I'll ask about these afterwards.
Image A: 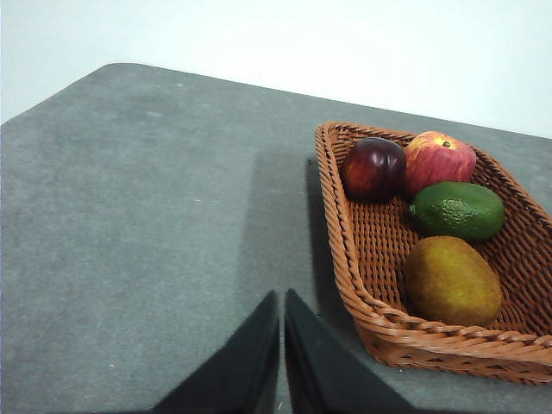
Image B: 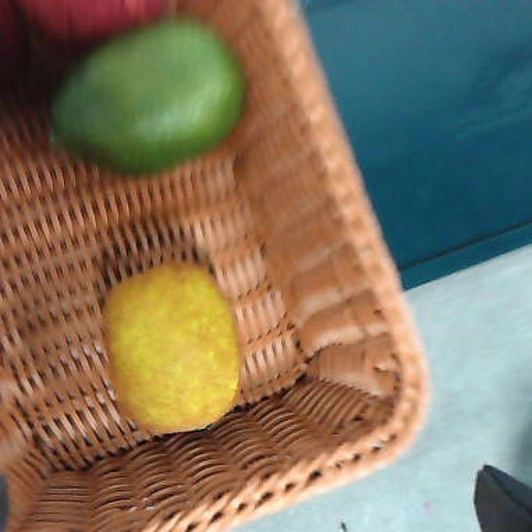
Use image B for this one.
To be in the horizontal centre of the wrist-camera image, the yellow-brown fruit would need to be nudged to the right.
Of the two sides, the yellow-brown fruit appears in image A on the right.
